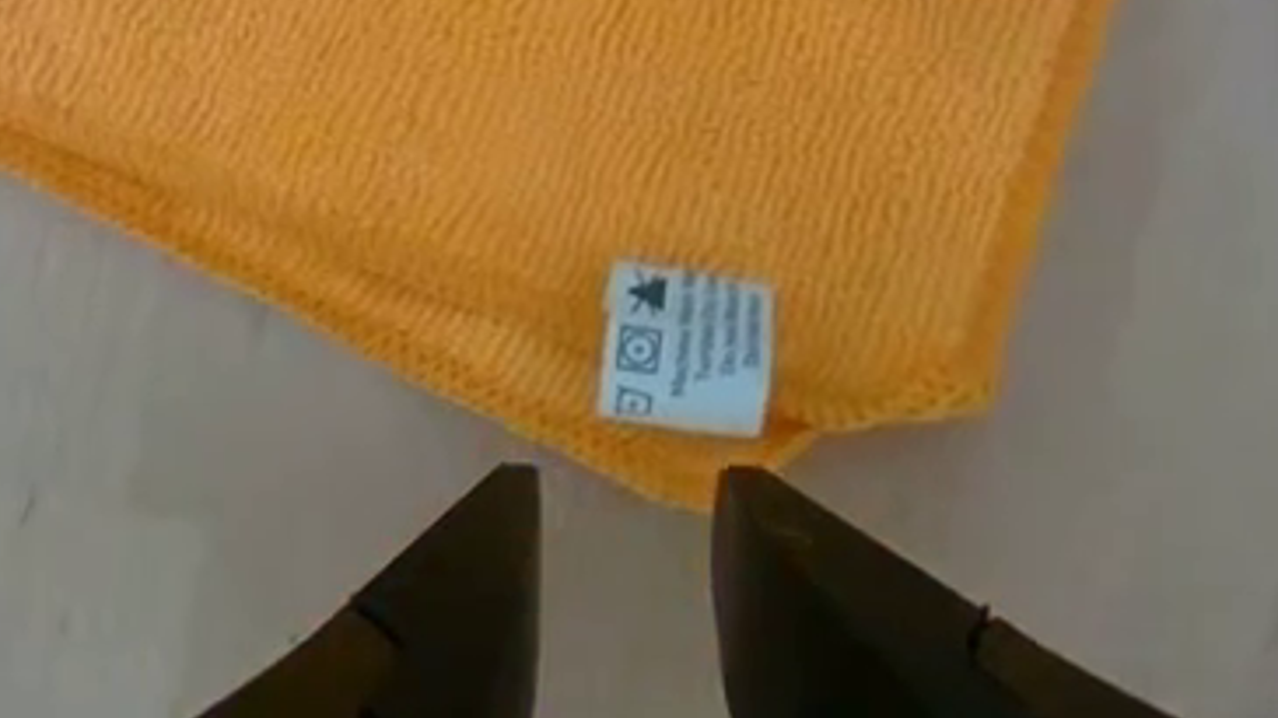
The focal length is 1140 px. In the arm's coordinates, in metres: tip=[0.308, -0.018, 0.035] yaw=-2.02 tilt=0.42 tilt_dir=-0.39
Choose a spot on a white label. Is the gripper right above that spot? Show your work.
White label: pixel (688, 355)
Spot straight below the gripper: (598, 492)
Gap right in the image ≈ 0.011 m
Gap up in the image ≈ 0.017 m
Image right, in the arm's axes = (cos(yaw), sin(yaw)) = (cos(-2.02), sin(-2.02)) = (-0.434, -0.901)
Image up, in the arm's axes = (-sin(yaw), cos(yaw)) = (0.901, -0.434)
Move = gap right * image right + gap up * image up = 0.011 * (-0.434, -0.901) + 0.017 * (0.901, -0.434) = (0.011, -0.017) m
Goal = tip + move = (0.308, -0.018) + (0.011, -0.017) = (0.319, -0.035) m
Distance to move = sqrt(0.011^2 + (-0.017)^2) = 0.02025 m
Lined up (within 0.02 m)? 0.02025 >= 0.02, so no
